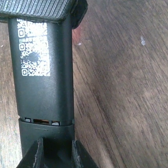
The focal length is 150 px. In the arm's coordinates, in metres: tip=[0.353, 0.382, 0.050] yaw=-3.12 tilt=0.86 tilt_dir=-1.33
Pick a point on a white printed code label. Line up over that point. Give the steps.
White printed code label: pixel (34, 47)
Spot straight below the gripper: (64, 149)
Error right in the picture: about -0.008 m
Error up in the picture: about 0.050 m
Picture right, in the arm's axes = (cos(yaw), sin(yaw)) = (cos(-3.12), sin(-3.12)) = (-1.000, -0.022)
Picture up, in the arm's axes = (-sin(yaw), cos(yaw)) = (0.022, -1.000)
Move = error right * picture right + error up * picture up = -0.008 * (-1.000, -0.022) + 0.050 * (0.022, -1.000) = (0.009, -0.050) m
Target = tip + move = (0.353, 0.382) + (0.009, -0.050) = (0.362, 0.332) m
Distance to move = sqrt(0.009^2 + (-0.050)^2) = 0.051 m
Lined up already (within 0.02 m)? 0.051 >= 0.02, so no
